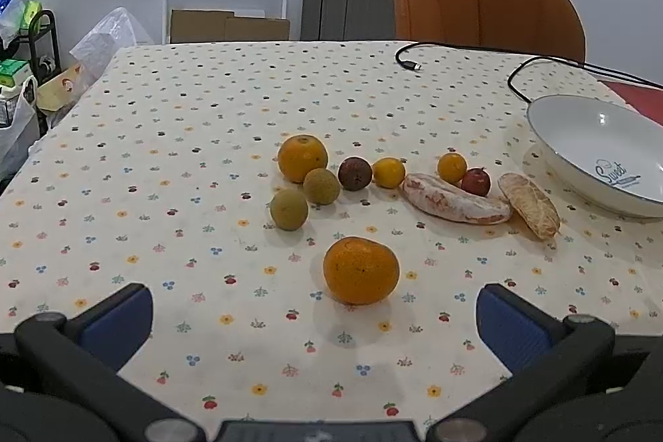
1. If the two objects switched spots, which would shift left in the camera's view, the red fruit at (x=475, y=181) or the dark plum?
the red fruit
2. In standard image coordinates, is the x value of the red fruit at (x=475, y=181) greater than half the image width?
yes
